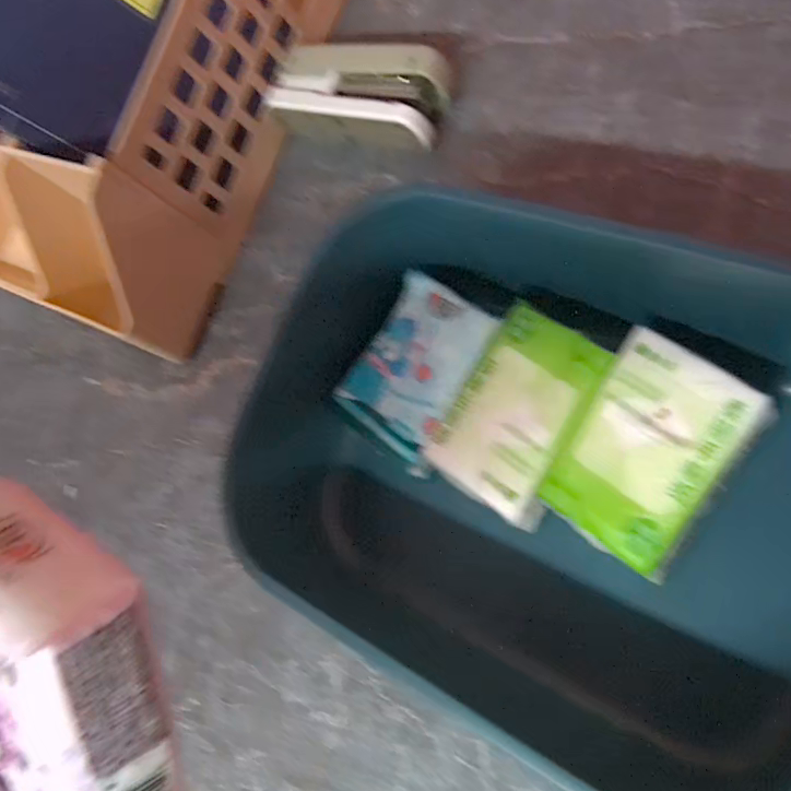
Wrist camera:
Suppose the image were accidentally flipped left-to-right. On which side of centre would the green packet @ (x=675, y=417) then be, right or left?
left
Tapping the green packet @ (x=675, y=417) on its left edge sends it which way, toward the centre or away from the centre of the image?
away from the centre
